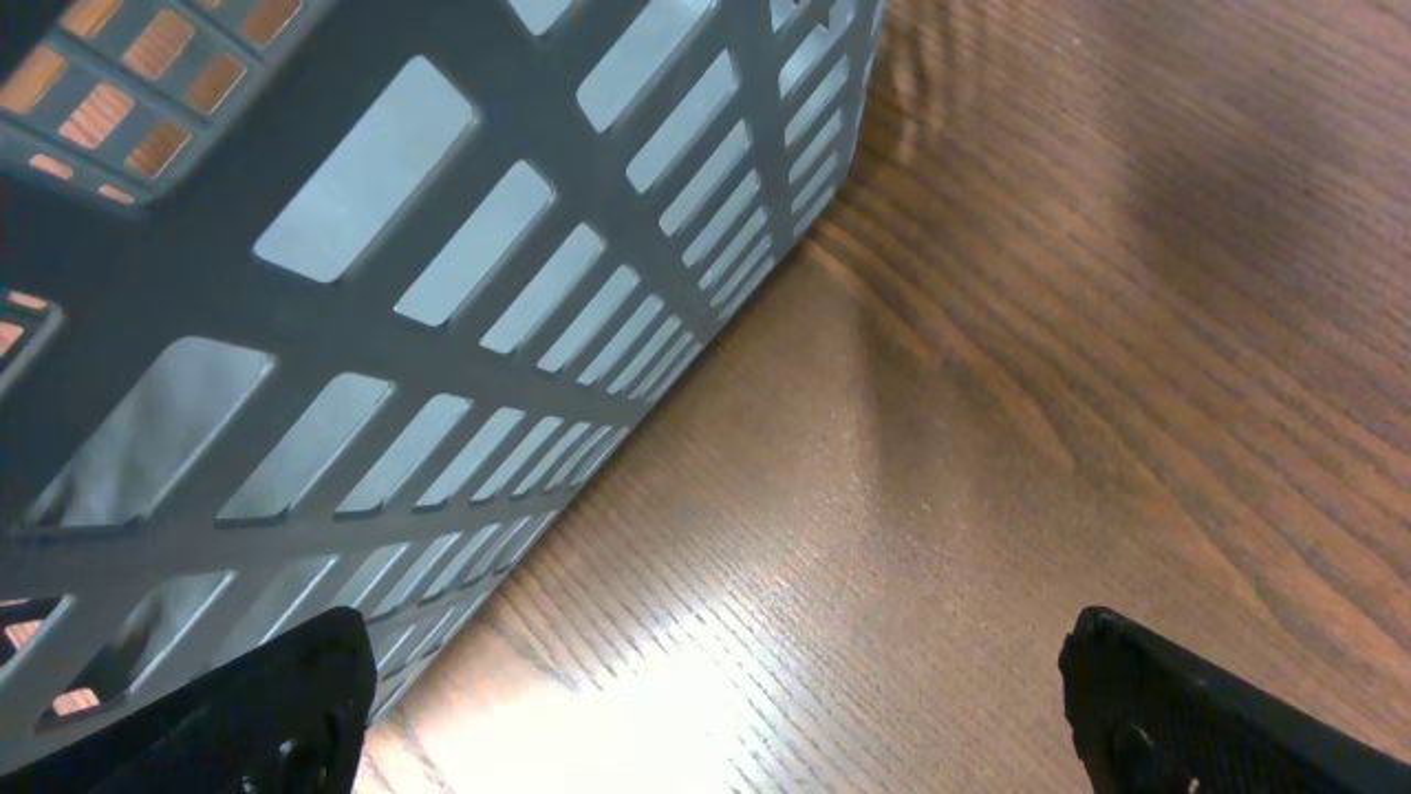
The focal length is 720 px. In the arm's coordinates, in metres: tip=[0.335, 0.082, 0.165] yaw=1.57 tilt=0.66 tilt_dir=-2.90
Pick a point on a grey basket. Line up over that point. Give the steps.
Grey basket: at (400, 221)
Where the gripper would land: (790, 576)
Gap right in the picture ~ -0.029 m
Gap up in the picture ~ 0.049 m
Picture right, in the arm's axes = (cos(yaw), sin(yaw)) = (cos(1.57), sin(1.57)) = (0.001, 1.000)
Picture up, in the arm's axes = (-sin(yaw), cos(yaw)) = (-1.000, 0.001)
Move = gap right * picture right + gap up * picture up = -0.029 * (0.001, 1.000) + 0.049 * (-1.000, 0.001) = (-0.049, -0.029) m
Goal = tip + move = (0.335, 0.082) + (-0.049, -0.029) = (0.286, 0.053) m
Distance to move = sqrt((-0.049)**2 + (-0.029)**2) = 0.057 m
Lined up before the move (within 0.02 m)? 0.057 >= 0.02, so no
